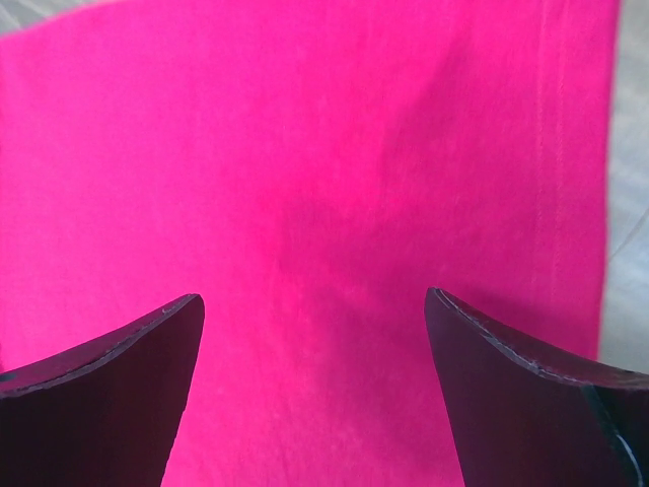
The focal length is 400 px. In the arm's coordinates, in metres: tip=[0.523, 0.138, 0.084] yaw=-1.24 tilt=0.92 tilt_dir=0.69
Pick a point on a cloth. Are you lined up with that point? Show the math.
Cloth: pixel (300, 162)
Going straight down, the gripper lands at: (354, 283)
Gap right in the image ≈ -0.025 m
Gap up in the image ≈ 0.058 m
Image right, in the arm's axes = (cos(yaw), sin(yaw)) = (cos(-1.24), sin(-1.24)) = (0.325, -0.946)
Image up, in the arm's axes = (-sin(yaw), cos(yaw)) = (0.946, 0.325)
Move = gap right · image right + gap up · image up = -0.025 · (0.325, -0.946) + 0.058 · (0.946, 0.325) = (0.047, 0.043) m
New position = tip + move = (0.523, 0.138) + (0.047, 0.043) = (0.570, 0.181) m
Length of the move = √(0.047² + 0.043²) = 0.064 m
Lined up (within 0.02 m)? 0.064 ≥ 0.02, so no
